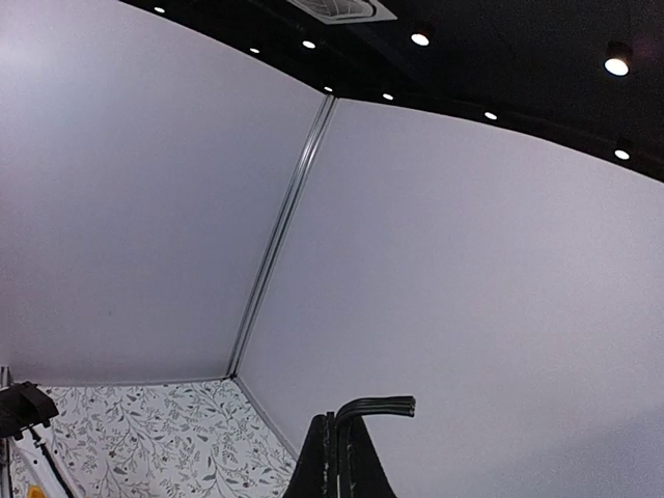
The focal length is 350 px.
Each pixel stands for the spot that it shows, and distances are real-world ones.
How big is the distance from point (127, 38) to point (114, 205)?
382 mm

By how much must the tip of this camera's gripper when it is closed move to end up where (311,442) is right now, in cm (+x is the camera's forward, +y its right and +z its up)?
(-1.8, -0.7, 0.6)

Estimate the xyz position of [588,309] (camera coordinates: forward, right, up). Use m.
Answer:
(0.467, 0.416, -0.103)

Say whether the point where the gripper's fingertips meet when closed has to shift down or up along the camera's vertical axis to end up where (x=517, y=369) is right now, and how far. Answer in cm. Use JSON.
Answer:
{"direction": "down", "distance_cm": 16.4}

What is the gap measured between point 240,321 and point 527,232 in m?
0.872

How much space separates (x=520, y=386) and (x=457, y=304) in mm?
199

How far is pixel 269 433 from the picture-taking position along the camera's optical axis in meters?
0.904

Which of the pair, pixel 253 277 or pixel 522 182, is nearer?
pixel 522 182

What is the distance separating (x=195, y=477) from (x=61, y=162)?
0.766m

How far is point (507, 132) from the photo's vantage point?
60.2 centimetres

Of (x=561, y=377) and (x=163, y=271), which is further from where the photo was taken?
(x=163, y=271)

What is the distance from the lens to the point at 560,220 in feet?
1.706

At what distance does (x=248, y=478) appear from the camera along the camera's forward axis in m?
0.714

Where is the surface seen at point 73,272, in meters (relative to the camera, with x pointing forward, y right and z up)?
(0.693, -0.628, -0.062)

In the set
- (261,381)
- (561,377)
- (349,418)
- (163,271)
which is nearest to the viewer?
(349,418)

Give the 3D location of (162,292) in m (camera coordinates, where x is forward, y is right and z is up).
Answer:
(0.875, -0.462, -0.123)

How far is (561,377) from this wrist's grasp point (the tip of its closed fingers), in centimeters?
56.8

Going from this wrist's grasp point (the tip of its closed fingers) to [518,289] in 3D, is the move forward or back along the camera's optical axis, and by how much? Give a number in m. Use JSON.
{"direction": "forward", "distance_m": 0.469}

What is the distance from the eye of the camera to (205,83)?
2.435 feet

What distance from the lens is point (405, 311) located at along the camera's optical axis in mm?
721

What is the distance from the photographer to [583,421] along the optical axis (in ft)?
1.429

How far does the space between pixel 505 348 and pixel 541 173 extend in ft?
1.042

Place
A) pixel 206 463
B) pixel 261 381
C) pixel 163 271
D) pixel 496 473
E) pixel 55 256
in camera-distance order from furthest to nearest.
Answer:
pixel 261 381 → pixel 163 271 → pixel 206 463 → pixel 55 256 → pixel 496 473

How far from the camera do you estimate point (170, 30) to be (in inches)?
24.93

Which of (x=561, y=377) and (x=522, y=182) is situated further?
(x=522, y=182)

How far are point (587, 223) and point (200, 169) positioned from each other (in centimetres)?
83.9

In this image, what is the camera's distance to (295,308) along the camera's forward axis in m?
0.958
